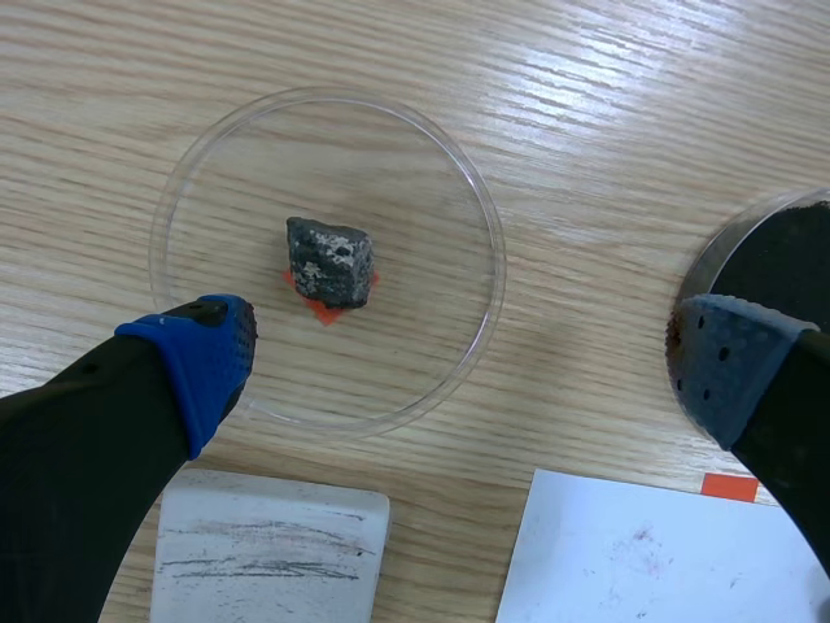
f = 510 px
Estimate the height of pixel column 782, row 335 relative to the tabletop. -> 3.0 inches
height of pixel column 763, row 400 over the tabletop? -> 2.8 inches
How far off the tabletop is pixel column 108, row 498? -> 3.0 inches
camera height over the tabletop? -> 5.8 inches
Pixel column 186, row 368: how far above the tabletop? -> 2.4 inches
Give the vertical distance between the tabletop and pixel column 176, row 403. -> 2.4 inches
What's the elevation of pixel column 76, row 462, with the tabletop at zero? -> 3.2 inches
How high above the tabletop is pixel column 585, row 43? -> 0.0 inches
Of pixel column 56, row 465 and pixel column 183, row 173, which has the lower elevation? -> pixel column 183, row 173
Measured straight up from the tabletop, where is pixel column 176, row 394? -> 2.4 inches
